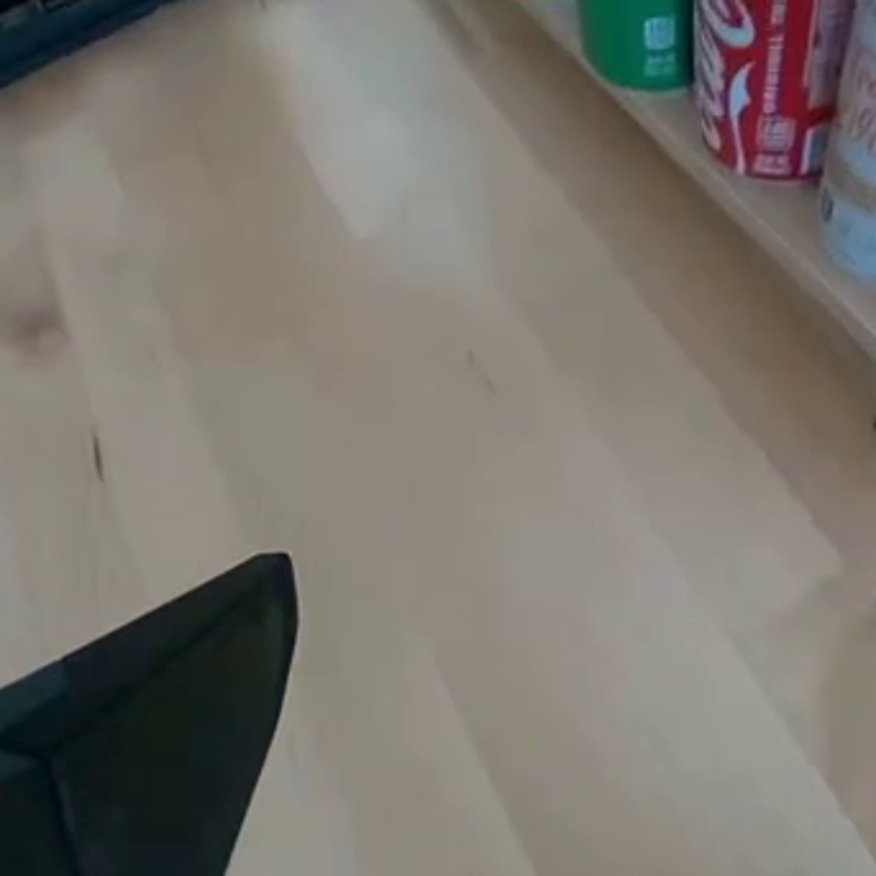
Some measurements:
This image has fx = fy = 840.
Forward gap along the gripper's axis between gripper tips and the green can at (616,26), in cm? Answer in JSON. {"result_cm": 24.9}
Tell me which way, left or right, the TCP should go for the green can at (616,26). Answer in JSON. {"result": "right"}
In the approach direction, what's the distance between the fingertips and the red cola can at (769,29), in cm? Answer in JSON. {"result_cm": 17.7}
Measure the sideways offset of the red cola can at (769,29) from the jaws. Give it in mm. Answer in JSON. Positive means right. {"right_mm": 64}
